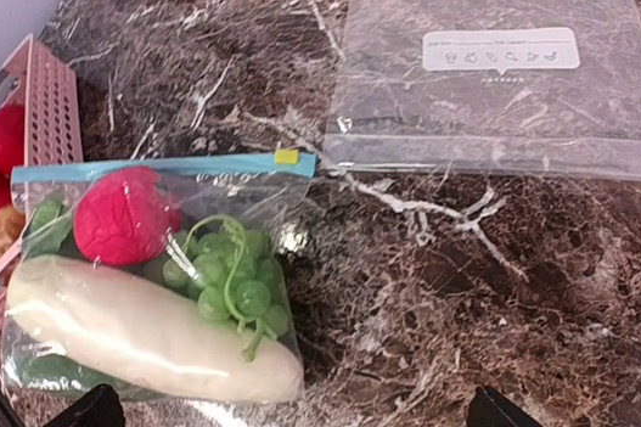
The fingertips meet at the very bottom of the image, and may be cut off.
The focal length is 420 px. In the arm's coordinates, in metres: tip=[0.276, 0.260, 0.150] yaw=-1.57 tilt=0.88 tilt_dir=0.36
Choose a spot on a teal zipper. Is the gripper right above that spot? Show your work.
Teal zipper: pixel (223, 163)
Spot straight below the gripper: (395, 379)
Gap right in the image ≈ -0.095 m
Gap up in the image ≈ 0.134 m
Image right, in the arm's axes = (cos(yaw), sin(yaw)) = (cos(-1.57), sin(-1.57)) = (0.001, -1.000)
Image up, in the arm's axes = (-sin(yaw), cos(yaw)) = (1.000, 0.001)
Move = gap right * image right + gap up * image up = -0.095 * (0.001, -1.000) + 0.134 * (1.000, 0.001) = (0.134, 0.095) m
Target = tip + move = (0.276, 0.260) + (0.134, 0.095) = (0.410, 0.355) m
Length of the move = sqrt(0.134^2 + 0.095^2) = 0.164 m
Lined up (within 0.02 m)? 0.164 >= 0.02, so no
